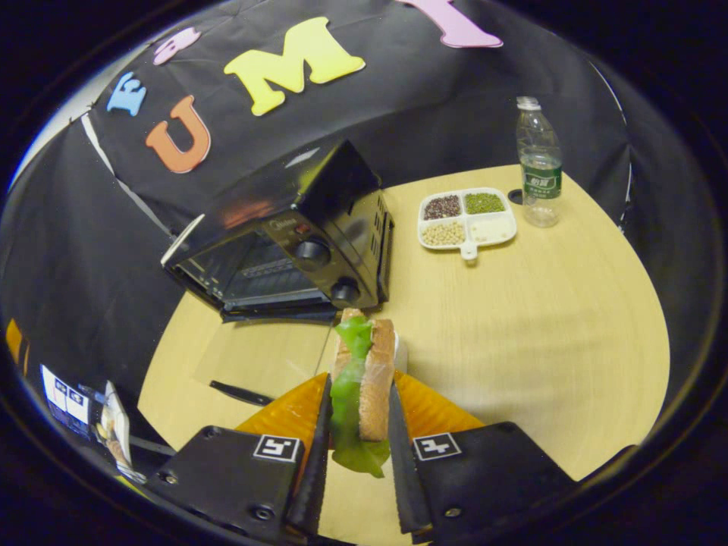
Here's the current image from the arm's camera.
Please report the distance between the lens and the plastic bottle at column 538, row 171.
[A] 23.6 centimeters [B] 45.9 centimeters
A

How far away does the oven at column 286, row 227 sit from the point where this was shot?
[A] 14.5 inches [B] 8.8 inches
B

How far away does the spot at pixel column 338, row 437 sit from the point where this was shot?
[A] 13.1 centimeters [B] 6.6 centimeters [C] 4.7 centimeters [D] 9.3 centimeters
D

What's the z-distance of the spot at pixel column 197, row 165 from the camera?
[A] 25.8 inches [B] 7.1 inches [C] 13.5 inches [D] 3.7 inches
A

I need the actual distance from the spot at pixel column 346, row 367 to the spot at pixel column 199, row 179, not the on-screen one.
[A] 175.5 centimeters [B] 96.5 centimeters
B

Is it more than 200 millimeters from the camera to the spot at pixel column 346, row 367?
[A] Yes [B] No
B

